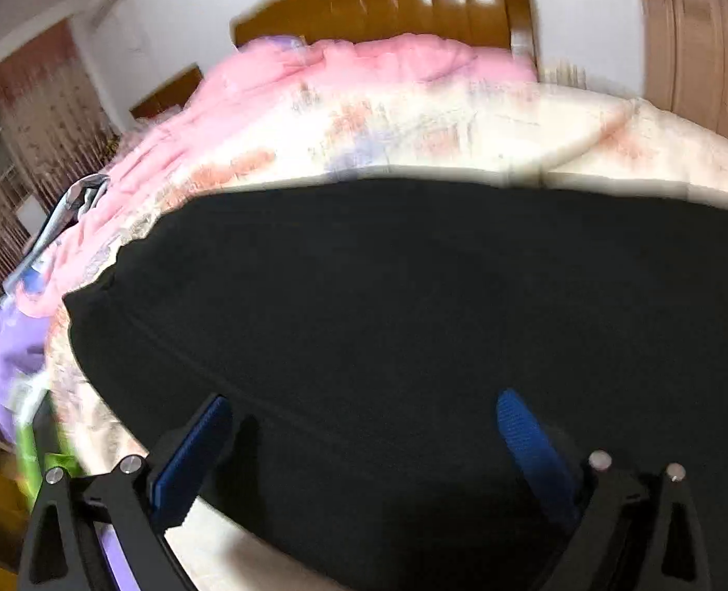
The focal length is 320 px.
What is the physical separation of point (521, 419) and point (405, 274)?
0.086m

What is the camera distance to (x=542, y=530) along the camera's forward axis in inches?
2.85

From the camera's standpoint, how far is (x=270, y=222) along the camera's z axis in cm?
19.6

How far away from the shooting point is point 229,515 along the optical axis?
0.313 ft

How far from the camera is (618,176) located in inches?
7.30

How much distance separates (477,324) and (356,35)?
178.6 cm

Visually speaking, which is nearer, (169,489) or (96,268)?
(169,489)

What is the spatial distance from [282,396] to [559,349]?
11.6cm

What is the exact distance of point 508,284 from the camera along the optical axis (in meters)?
0.138

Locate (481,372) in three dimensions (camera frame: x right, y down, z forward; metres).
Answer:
(0.045, 0.029, 0.115)

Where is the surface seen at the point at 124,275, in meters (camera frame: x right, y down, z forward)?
(-0.176, -0.016, 0.188)

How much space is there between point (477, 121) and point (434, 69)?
2.427ft

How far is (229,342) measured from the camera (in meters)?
0.146

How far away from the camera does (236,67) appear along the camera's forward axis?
1.170m

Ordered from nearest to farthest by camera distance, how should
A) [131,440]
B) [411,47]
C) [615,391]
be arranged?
[615,391], [131,440], [411,47]

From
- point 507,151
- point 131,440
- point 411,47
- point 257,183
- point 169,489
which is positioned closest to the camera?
point 169,489

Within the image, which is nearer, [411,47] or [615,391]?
[615,391]

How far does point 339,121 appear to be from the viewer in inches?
15.47

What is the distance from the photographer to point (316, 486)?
0.098 meters

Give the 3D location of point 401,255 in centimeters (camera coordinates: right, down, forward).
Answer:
(1.9, -2.0, 16.0)

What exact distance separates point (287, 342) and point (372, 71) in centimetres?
94.0

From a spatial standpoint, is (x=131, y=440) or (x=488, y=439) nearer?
(x=488, y=439)

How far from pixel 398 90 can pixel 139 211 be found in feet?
1.361
